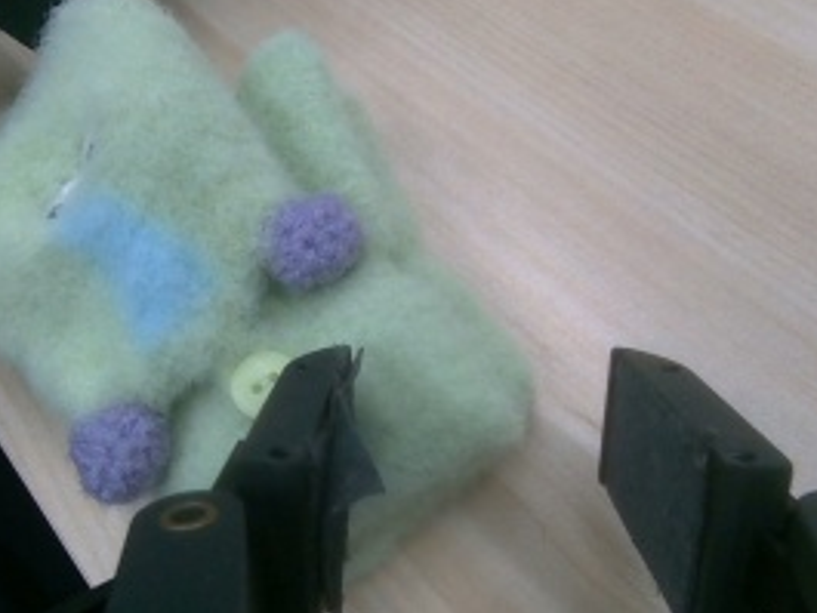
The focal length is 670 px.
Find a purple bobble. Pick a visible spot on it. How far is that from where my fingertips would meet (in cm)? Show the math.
Where the fingertips would meet: at (470, 393), depth: about 11.2 cm
Purple bobble: at (121, 435), depth: about 12.0 cm
Forward = object depth - fingertip depth = 12.0 - 11.2 = 0.8 cm
Right of the fingertips: about -6.2 cm
Down from the fingertips: about 0.8 cm
Distance = sqrt(forward^2 + right^2 + down^2) = sqrt(0.8^2 + (-6.2)^2 + 0.8^2) = 6.3 cm
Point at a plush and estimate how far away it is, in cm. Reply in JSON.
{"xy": [168, 238], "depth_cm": 12.5}
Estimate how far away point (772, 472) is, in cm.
6.8
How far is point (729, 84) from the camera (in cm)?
14.9
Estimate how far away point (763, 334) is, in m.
0.128
